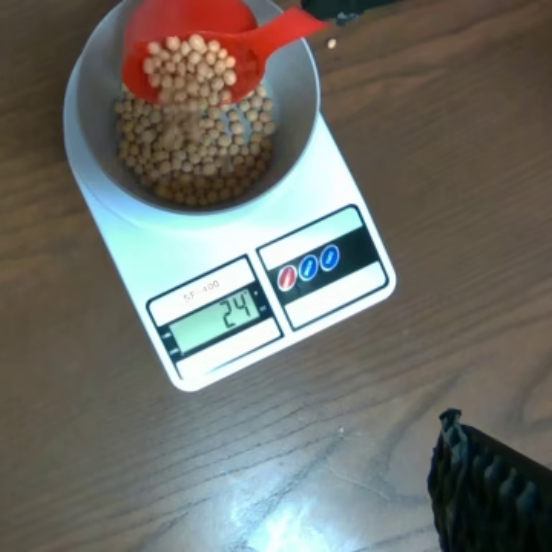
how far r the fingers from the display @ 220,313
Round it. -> 8 in.
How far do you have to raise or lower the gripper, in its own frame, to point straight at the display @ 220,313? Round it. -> Down by 3 in.
